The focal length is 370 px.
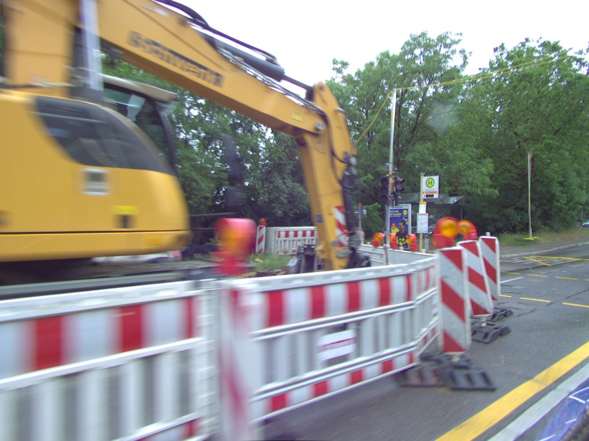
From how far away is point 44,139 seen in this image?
8.15ft

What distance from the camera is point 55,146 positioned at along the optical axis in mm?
2520

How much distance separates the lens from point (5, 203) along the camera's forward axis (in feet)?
7.77

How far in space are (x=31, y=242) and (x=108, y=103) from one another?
1.63 metres

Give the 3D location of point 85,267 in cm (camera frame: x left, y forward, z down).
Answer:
(198, 343, 43)

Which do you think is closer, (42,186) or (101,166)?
(42,186)

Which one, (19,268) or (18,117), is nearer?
(18,117)

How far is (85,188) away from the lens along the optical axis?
8.57 feet

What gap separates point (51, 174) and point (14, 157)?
23 cm

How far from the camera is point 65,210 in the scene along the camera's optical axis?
255 cm

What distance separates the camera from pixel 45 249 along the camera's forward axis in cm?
248

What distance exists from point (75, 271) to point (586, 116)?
1297 inches

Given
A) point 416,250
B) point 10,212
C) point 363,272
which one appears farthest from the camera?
point 416,250

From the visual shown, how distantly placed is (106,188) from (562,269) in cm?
1418

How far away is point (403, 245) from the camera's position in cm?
698

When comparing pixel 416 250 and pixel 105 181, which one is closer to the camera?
pixel 105 181

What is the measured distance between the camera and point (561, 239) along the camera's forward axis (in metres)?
27.8

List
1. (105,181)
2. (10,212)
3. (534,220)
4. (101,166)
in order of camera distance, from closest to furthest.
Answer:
1. (10,212)
2. (105,181)
3. (101,166)
4. (534,220)

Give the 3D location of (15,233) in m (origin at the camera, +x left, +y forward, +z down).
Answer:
(1.85, 2.39, 0.08)

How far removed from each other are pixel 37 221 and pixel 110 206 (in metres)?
0.47

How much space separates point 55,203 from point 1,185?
321mm

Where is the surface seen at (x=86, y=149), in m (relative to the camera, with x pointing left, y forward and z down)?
(1.58, 2.74, -0.52)

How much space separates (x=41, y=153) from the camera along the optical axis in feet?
8.10
